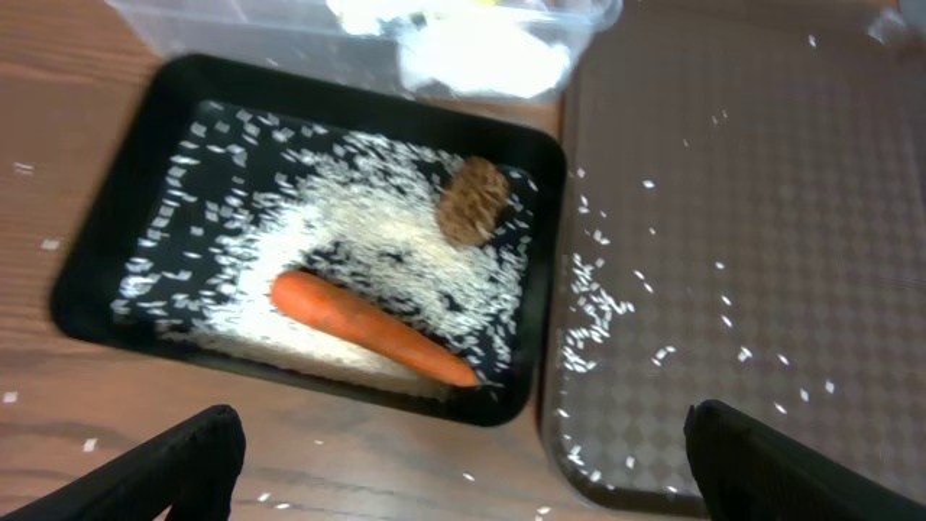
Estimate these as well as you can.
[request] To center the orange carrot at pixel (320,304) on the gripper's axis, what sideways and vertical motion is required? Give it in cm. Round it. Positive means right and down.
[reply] [-9, 7]
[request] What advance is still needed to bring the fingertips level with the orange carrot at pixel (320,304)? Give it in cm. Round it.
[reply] 17
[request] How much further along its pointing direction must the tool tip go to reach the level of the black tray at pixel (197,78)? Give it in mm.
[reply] 268
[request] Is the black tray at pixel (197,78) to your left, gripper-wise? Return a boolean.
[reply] true
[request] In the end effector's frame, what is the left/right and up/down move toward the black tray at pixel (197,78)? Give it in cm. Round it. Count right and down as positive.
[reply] [-18, -4]
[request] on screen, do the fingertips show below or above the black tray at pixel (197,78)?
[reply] below
